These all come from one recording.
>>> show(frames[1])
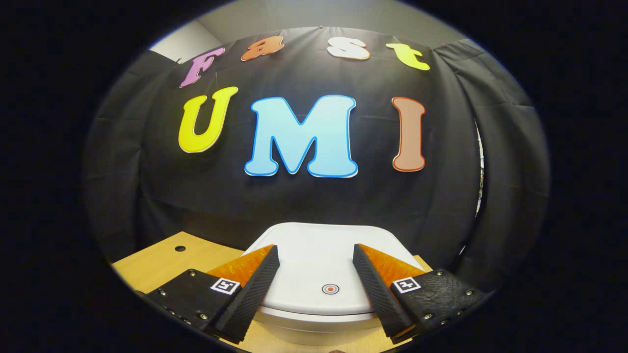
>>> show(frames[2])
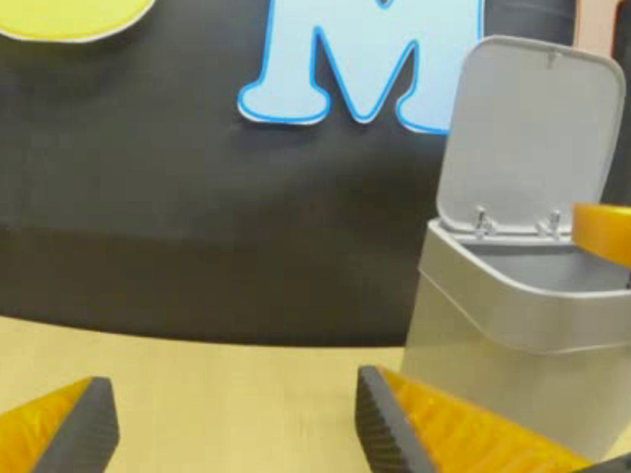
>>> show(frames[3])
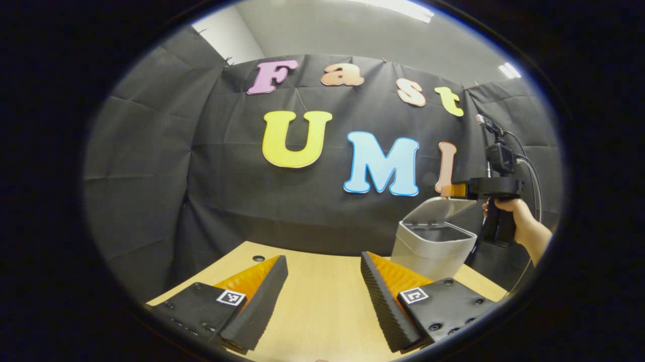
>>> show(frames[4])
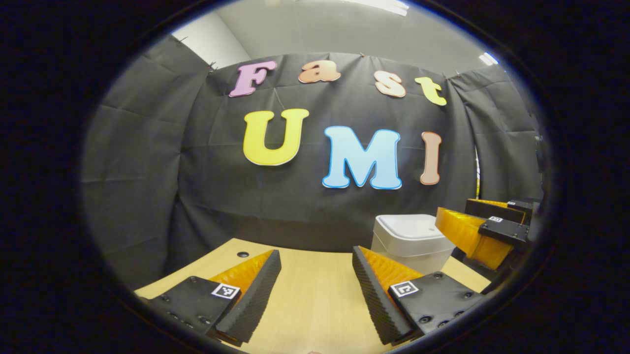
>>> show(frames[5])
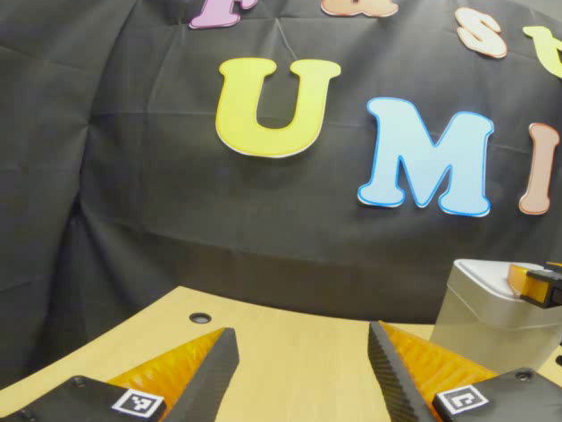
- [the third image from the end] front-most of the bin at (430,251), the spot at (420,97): bin at (430,251)
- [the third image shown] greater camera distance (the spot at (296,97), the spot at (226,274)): spot at (296,97)
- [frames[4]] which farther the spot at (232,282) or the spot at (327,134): spot at (327,134)
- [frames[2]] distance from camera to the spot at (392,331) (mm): 855
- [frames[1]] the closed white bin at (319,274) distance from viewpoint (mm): 128
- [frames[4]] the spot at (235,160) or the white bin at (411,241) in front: white bin at (411,241)
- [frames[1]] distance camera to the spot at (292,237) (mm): 209
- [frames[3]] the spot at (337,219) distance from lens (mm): 766
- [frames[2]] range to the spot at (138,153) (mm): 685
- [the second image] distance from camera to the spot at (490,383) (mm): 377
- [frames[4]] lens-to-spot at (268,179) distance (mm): 753
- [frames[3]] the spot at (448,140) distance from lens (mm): 741
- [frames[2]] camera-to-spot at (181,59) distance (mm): 658
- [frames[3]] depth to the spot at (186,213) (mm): 795
